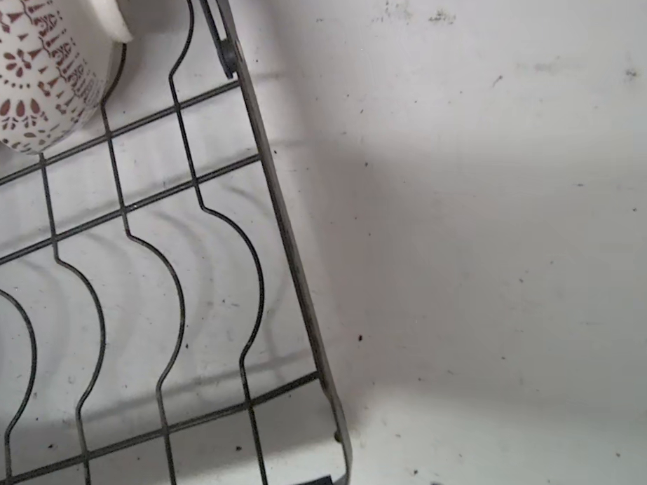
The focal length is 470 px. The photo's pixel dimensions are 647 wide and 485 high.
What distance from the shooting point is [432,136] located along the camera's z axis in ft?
0.735

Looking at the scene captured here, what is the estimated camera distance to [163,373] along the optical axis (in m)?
0.200

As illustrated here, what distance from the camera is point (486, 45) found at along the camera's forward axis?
0.763 feet

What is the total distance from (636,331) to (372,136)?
0.424ft

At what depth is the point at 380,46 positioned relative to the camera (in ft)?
0.777

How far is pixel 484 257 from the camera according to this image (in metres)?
0.210

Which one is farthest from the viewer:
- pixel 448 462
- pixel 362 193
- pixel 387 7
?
pixel 387 7

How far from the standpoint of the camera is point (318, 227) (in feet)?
0.714

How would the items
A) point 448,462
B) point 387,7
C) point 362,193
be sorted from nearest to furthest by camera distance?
1. point 448,462
2. point 362,193
3. point 387,7

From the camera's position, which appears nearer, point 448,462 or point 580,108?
point 448,462

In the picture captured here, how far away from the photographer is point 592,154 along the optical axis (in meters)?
0.217

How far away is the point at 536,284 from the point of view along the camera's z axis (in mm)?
206

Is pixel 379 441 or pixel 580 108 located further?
pixel 580 108

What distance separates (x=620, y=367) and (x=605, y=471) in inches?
1.45

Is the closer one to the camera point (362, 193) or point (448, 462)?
point (448, 462)

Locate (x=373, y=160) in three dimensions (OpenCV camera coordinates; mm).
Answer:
(22, -35, 223)

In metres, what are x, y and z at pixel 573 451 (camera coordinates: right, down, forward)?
(0.093, 0.074, 0.191)

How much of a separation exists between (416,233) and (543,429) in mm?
87

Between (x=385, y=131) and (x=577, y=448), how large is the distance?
144mm

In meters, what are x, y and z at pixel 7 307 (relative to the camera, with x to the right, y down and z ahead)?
(-0.152, 0.029, 0.209)

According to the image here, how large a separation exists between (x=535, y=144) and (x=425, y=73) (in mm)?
57

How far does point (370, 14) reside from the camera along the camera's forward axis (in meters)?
0.241

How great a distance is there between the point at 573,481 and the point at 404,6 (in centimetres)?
20.7
